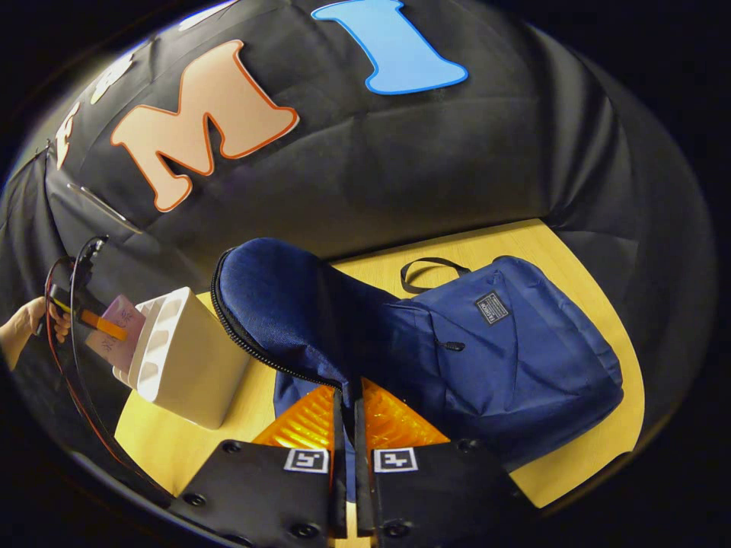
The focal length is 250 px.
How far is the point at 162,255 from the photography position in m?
0.514

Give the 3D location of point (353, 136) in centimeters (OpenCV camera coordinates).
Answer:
(-1.6, -24.4, 32.7)

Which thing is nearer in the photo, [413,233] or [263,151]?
[263,151]

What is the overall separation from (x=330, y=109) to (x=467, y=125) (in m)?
0.215

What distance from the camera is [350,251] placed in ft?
1.676

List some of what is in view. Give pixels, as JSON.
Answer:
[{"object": "blue schoolbag", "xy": [476, 357]}]

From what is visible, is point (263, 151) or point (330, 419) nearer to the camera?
point (330, 419)

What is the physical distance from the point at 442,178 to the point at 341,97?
8.91 inches

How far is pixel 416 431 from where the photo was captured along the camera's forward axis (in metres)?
0.084

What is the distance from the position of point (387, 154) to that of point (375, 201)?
10.0 centimetres

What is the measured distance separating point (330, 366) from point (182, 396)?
33.8 centimetres

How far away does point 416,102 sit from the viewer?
277 millimetres

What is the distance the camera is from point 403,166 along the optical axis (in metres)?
0.363

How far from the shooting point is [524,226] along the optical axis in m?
0.423

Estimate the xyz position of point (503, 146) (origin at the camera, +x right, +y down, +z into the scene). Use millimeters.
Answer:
(239, -248, 316)

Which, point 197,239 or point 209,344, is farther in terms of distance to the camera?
point 197,239

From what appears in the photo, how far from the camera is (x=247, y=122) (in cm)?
30.3

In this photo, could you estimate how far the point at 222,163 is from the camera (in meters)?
0.353
